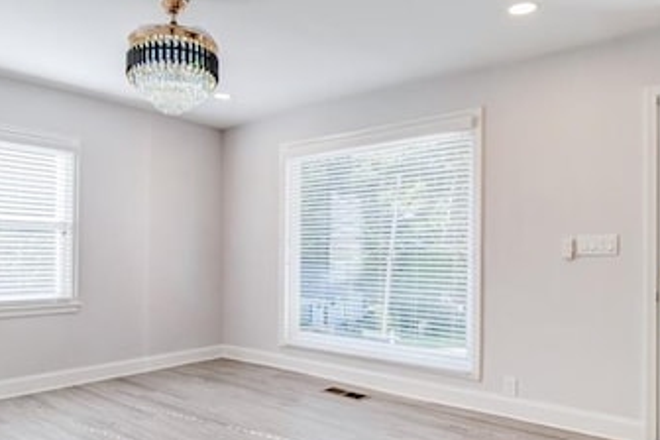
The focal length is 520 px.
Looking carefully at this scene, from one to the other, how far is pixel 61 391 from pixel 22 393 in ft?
1.00

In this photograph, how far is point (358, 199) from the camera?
5027 mm

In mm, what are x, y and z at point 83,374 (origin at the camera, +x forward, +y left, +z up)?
(4651, 2306, -1450)

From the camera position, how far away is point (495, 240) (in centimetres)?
407

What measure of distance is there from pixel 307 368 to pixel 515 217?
2.50m

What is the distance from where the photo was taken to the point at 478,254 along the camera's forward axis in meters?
4.13

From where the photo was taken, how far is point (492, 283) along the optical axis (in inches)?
160

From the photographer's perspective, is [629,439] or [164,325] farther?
[164,325]

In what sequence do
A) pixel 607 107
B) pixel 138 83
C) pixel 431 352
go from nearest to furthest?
pixel 138 83, pixel 607 107, pixel 431 352

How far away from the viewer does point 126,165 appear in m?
5.14

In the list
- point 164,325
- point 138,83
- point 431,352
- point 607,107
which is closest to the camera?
point 138,83

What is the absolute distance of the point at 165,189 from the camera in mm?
5474

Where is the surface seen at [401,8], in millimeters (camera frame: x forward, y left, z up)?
(3216, -416, 1236)

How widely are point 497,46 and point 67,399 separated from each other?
14.1 ft

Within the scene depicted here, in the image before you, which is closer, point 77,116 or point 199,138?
point 77,116

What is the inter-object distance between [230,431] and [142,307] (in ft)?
7.27

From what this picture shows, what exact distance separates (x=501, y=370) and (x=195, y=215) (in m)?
3.55

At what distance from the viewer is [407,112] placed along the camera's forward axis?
4.62 m

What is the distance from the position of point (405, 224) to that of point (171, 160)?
261 centimetres

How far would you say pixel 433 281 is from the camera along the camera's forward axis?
14.6 feet

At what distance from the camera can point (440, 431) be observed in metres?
3.52

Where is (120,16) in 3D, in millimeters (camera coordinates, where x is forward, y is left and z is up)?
(3258, 1297, 1237)

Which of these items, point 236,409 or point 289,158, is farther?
point 289,158
